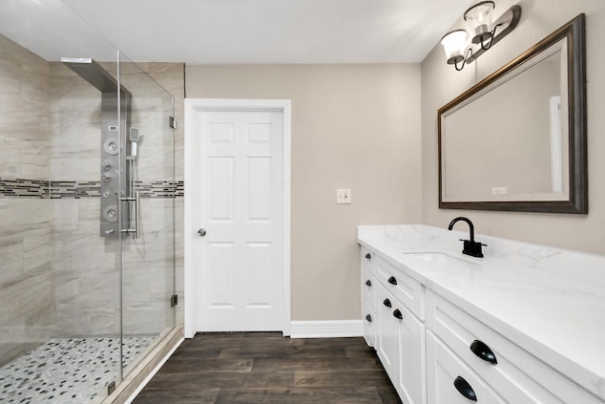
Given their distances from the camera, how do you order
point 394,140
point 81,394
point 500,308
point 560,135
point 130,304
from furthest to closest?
point 394,140 > point 130,304 > point 81,394 > point 560,135 > point 500,308

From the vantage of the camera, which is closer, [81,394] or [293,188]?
[81,394]

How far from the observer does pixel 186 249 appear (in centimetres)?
218

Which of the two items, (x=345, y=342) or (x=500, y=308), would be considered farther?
(x=345, y=342)

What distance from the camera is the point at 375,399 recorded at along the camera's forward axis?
1.47m

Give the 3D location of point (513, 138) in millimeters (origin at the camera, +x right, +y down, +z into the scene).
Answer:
(1063, -322, 1285)

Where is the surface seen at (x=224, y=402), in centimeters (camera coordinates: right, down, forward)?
(-44, 114, 147)

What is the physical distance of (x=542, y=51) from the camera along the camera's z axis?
113 centimetres

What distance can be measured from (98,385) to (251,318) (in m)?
1.07

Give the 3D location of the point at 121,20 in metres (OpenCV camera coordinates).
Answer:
(-1.19, -1.19, 1.68)

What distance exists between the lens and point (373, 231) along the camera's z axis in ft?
7.17

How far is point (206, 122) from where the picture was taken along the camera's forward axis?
7.38ft

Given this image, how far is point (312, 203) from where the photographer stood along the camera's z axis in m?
2.19

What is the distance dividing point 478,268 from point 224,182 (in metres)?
1.90

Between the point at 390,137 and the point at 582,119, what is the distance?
4.24 ft

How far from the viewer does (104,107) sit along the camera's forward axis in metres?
1.69

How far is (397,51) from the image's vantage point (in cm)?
204

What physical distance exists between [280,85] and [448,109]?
1330 mm

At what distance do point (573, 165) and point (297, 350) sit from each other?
195 centimetres

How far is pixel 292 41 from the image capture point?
74.8 inches

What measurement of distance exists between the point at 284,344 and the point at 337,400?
2.21 ft

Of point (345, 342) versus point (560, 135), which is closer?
point (560, 135)

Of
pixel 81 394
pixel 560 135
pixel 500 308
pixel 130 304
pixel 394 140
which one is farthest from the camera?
pixel 394 140
